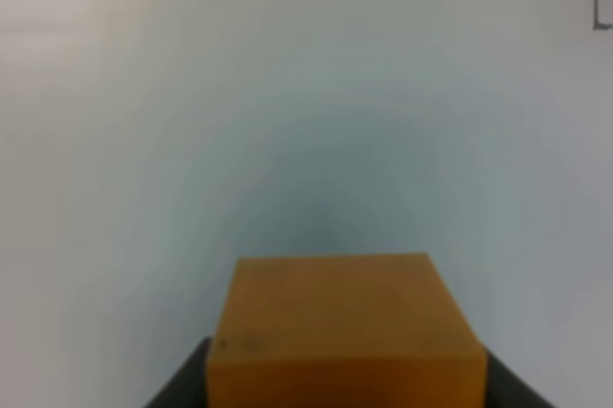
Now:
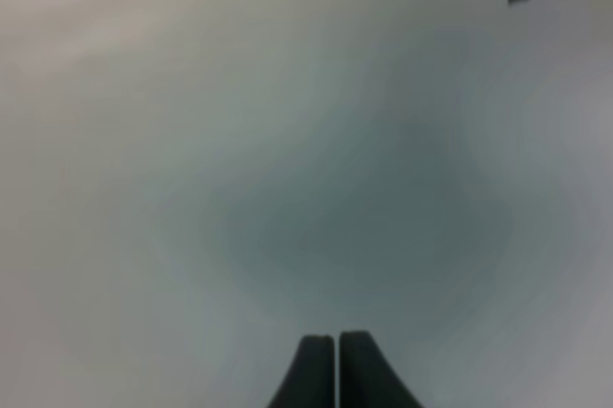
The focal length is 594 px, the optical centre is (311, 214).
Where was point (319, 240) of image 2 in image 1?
[414, 170]
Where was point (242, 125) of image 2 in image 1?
[391, 51]
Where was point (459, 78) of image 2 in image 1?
[549, 73]
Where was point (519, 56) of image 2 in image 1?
[591, 72]
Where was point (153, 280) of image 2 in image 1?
[276, 160]
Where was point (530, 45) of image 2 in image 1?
[599, 66]
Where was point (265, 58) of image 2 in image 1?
[425, 5]
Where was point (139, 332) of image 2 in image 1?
[246, 205]
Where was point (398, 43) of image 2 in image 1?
[517, 30]
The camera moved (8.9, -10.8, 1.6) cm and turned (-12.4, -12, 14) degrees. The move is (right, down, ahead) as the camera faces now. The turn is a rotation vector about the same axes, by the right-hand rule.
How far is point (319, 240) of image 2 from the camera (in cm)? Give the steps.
In image 1: (414, 170)
Lens distortion: small
With the camera's turn undone = (414, 170) rotated by (12.4, 12, -14) degrees = (524, -13)
Shift in y = -13 − 240 = -253 px
Pixels from centre = -13 − 214 = -227 px
Depth = (focal length × move down − pixels from centre × move ahead) ÷ shift = (594 × (-10.8) − (-227) × 1.6) ÷ (-253) = (-6415.2 − (-363.2)) ÷ (-253) = -6052 ÷ (-253) = 23.9 cm
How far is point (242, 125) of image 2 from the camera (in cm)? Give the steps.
In image 1: (391, 51)
Lens distortion: small
With the camera's turn undone = (391, 51) rotated by (12.4, 12, -14) degrees = (470, -143)
Shift in y = -143 − 125 = -268 px
Pixels from centre = -143 − 214 = -357 px
Depth = (focal length × move down − pixels from centre × move ahead) ÷ shift = (594 × (-10.8) − (-357) × 1.6) ÷ (-268) = (-6415.2 − (-571.2)) ÷ (-268) = -5844 ÷ (-268) = 21.8 cm
